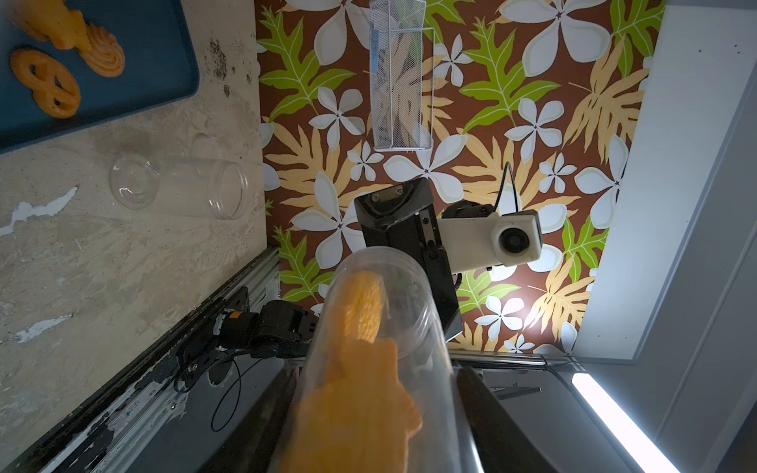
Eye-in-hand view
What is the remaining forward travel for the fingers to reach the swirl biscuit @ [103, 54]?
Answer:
approx. 23.6 centimeters
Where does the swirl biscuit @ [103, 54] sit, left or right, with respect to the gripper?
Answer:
left
